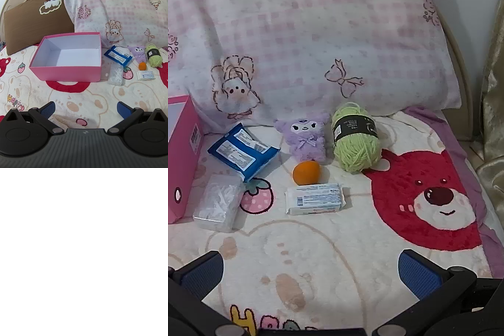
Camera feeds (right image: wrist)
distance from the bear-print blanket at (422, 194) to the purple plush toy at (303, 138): 22.2 centimeters
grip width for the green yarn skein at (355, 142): 7.6 centimeters
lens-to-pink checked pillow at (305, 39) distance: 46.2 centimeters
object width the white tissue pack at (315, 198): 4.5 centimeters
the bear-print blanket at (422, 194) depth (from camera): 42.1 centimeters
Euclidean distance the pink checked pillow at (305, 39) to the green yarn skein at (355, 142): 22.9 centimeters
